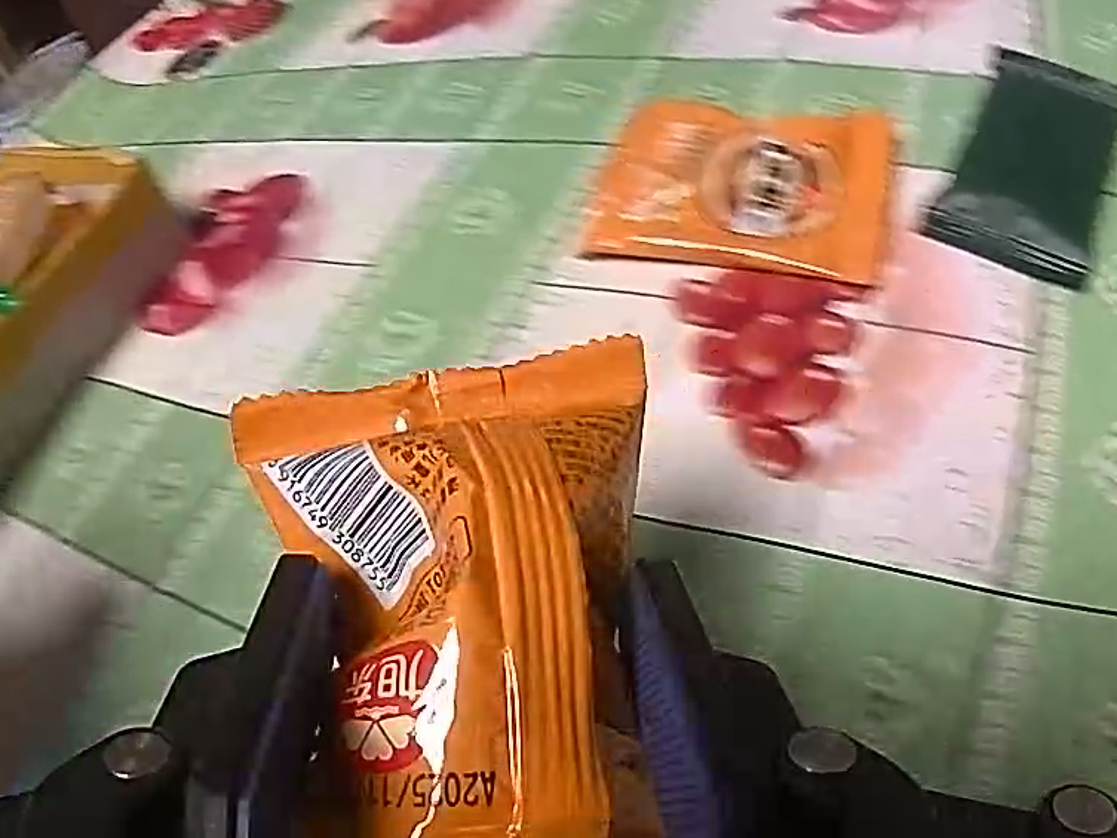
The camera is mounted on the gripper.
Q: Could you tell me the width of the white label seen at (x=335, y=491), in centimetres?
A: I'd estimate 1.2 cm.
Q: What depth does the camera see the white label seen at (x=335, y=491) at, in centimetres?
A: I'd say 12.2 cm.
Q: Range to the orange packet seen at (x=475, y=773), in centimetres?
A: I'd say 9.0 cm.
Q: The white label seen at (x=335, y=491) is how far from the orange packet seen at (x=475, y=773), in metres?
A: Somewhere around 0.045 m.
